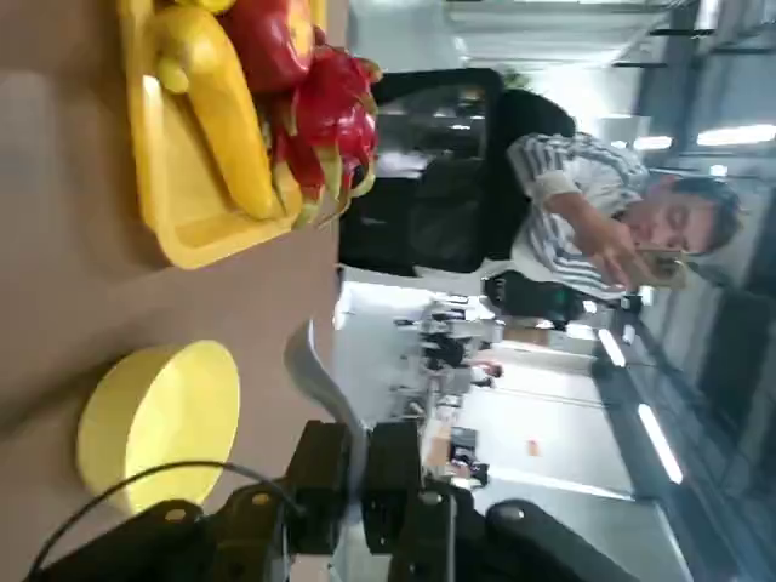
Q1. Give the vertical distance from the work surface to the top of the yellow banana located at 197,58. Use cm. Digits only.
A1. 6.9

